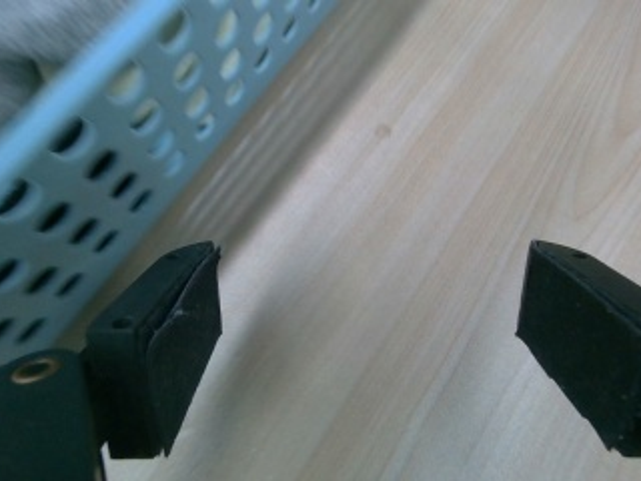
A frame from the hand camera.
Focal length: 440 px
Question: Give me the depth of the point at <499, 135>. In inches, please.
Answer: Approximately 6.8 inches.

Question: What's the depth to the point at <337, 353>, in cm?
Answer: Approximately 15.0 centimeters.

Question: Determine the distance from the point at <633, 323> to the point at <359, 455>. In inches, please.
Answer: Approximately 4.2 inches.

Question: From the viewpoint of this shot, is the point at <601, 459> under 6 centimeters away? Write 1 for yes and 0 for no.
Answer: 0

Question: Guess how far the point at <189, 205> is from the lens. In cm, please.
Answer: Approximately 15.4 centimeters.

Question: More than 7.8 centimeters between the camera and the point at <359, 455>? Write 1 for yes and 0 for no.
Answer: 1

